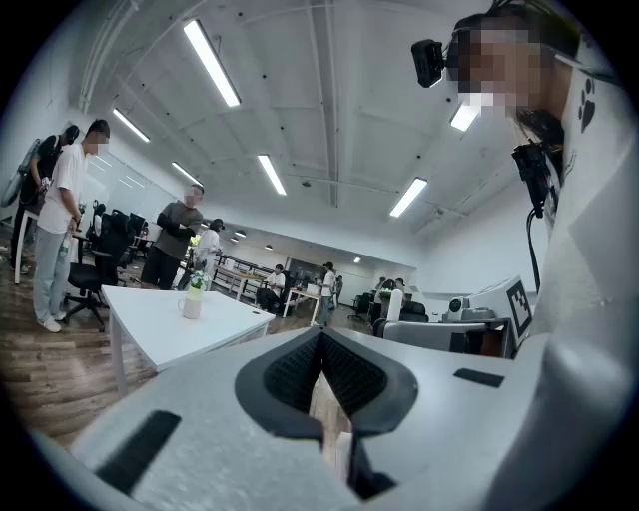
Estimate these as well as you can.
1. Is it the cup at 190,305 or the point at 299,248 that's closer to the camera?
The cup at 190,305.
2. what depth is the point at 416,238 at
About 12.8 ft.
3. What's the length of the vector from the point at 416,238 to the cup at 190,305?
About 15.9 ft.
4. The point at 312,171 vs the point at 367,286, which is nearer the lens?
The point at 312,171.
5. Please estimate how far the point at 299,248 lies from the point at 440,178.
About 15.3 ft.
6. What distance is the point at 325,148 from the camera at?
About 7.8 ft.
